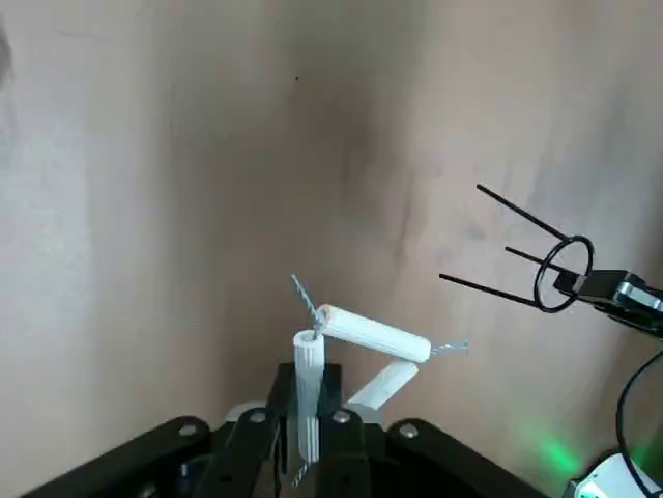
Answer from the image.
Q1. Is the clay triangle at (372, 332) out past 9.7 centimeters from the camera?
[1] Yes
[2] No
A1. [1]

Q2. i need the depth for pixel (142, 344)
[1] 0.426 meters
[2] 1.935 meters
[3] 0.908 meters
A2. [1]

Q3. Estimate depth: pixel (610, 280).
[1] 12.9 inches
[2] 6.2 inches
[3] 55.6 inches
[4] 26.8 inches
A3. [1]

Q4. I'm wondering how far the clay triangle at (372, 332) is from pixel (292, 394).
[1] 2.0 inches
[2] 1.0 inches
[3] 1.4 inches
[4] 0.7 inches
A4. [3]

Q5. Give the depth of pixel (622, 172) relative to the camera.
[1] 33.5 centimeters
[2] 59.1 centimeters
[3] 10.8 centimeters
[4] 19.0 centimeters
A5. [2]

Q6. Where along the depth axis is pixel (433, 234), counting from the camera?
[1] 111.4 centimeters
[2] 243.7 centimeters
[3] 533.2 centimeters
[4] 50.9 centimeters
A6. [4]

